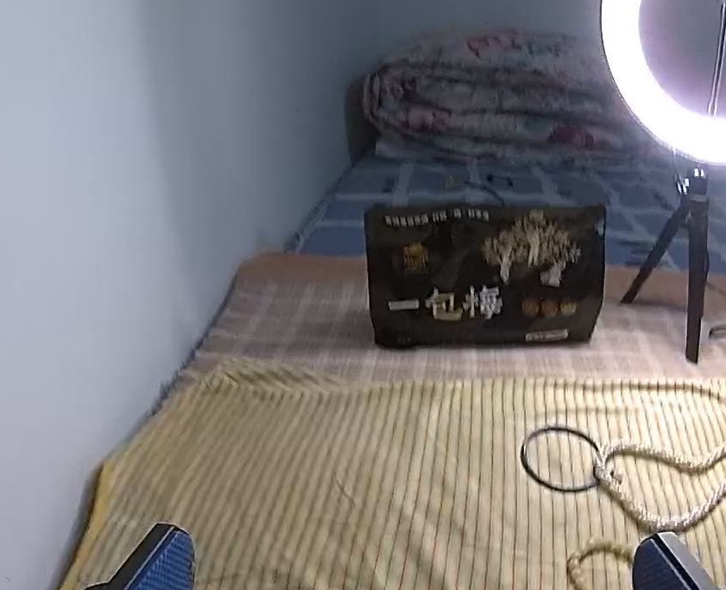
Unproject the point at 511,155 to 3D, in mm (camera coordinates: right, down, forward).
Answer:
(350, -347, 1229)

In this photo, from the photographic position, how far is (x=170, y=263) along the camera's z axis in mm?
526

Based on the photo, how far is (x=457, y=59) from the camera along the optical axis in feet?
3.73

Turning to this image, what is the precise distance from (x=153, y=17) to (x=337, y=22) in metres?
0.74

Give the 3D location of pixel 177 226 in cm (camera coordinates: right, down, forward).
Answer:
(-19.6, -7.6, 53.9)

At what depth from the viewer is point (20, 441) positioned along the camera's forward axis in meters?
0.31

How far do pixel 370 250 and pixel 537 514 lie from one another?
28.2 cm

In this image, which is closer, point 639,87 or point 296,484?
point 296,484

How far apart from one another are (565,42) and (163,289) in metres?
1.09

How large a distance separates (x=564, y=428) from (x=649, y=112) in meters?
0.31

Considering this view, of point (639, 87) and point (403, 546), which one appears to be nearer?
point (403, 546)

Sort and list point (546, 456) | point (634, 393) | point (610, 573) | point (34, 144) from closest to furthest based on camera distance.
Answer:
point (610, 573) < point (34, 144) < point (546, 456) < point (634, 393)

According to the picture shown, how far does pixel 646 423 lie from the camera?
0.41 meters

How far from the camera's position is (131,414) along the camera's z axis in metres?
0.45

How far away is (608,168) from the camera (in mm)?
1205

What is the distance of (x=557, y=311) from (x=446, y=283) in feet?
0.39

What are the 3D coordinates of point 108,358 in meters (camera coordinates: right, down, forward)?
(-0.221, 0.048, 0.421)

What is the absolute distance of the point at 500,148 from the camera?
122.7 cm

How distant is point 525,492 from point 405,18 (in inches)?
58.63

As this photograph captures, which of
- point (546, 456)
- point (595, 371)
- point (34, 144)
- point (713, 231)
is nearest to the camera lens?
point (34, 144)

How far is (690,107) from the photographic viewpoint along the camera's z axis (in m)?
0.43

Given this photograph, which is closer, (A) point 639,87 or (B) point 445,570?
(B) point 445,570

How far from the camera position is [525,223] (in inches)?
19.19
